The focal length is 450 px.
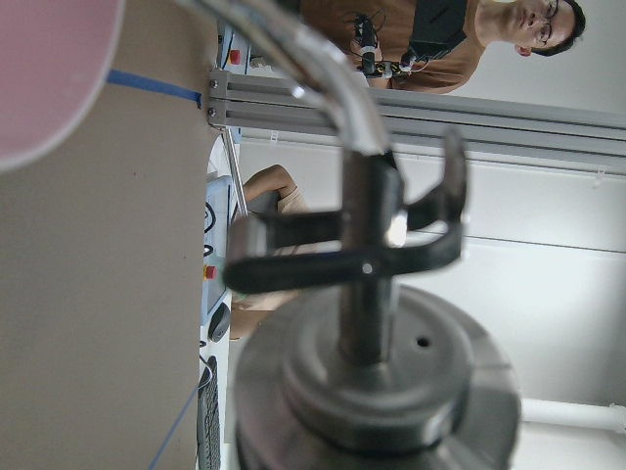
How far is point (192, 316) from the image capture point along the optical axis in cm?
60.2

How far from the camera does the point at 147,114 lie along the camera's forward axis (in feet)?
1.291

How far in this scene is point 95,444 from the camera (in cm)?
35.9

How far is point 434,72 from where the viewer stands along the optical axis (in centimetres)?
153.3

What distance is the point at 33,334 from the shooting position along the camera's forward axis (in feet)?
0.874

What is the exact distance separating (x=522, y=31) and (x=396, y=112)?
1276 mm

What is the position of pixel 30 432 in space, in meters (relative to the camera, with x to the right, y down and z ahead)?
(-0.172, 0.121, 0.273)

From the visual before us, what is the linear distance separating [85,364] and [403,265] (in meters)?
0.290

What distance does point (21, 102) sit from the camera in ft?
0.274

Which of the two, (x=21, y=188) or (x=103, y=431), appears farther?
(x=103, y=431)

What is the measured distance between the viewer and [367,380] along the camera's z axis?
0.480ft

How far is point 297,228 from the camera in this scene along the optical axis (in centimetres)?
15.6

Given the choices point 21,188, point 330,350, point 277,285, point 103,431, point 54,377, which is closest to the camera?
point 277,285

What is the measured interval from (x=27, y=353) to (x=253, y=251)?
20.0 centimetres

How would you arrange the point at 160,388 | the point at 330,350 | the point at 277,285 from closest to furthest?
1. the point at 277,285
2. the point at 330,350
3. the point at 160,388

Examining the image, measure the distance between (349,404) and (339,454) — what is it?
15 millimetres

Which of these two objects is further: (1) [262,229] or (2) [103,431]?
(2) [103,431]

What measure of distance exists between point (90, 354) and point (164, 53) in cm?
27.1

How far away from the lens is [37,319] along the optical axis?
0.884 feet

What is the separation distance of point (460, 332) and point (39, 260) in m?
0.238

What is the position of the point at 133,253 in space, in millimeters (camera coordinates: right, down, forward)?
(-158, 17, 396)

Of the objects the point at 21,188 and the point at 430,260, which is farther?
the point at 21,188

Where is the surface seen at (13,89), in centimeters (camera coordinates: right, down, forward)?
(-5.7, -2.7, 8.5)
